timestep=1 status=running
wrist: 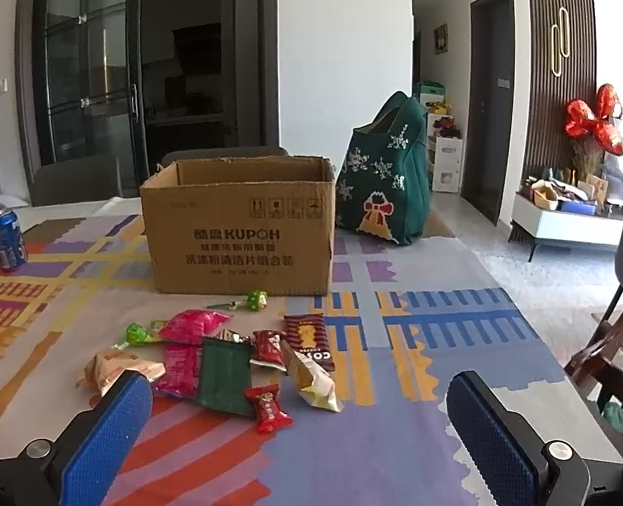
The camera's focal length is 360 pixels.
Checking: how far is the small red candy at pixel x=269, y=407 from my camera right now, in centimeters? 27.5 cm
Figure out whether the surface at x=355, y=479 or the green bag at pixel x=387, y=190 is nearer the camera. the surface at x=355, y=479
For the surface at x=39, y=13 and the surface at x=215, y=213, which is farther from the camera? the surface at x=39, y=13
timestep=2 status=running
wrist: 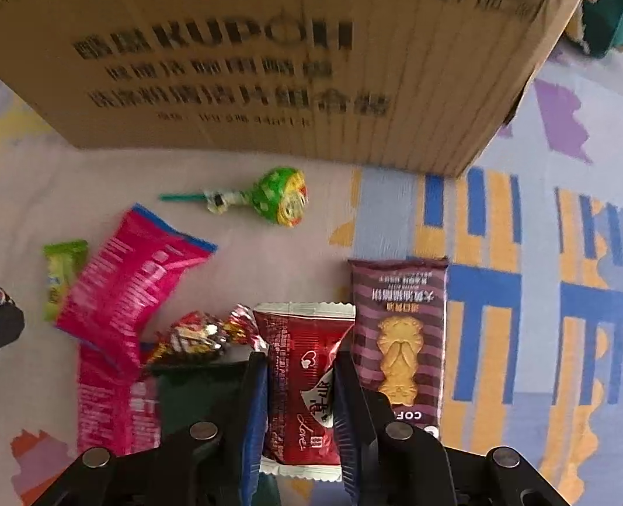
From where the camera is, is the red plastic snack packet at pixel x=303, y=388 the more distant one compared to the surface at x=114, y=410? no
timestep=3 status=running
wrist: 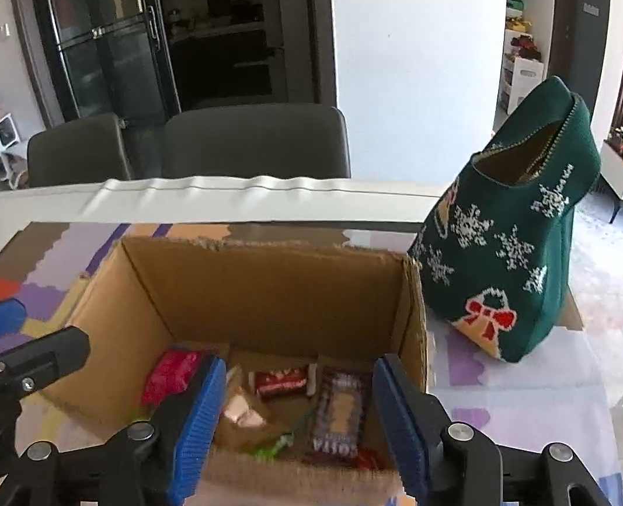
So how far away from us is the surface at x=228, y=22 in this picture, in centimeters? 289.5 cm
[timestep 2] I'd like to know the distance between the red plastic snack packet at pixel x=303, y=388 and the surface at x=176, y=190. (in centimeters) 12.5 cm
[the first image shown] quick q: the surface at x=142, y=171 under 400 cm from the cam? yes
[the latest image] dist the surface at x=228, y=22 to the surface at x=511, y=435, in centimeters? 369.1 cm
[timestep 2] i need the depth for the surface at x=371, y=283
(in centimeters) 15.2 cm
